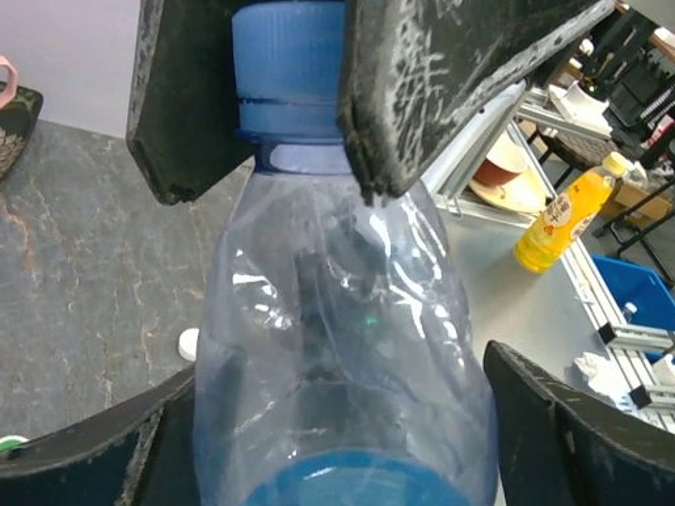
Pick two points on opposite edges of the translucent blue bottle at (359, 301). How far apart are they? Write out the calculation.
Physical size ≈ 4.9 cm
Edges: (206, 301), (465, 301)
Size in the image = 465 − 206 = 259 px
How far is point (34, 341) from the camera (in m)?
0.462
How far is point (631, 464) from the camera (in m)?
0.066
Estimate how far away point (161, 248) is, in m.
0.587
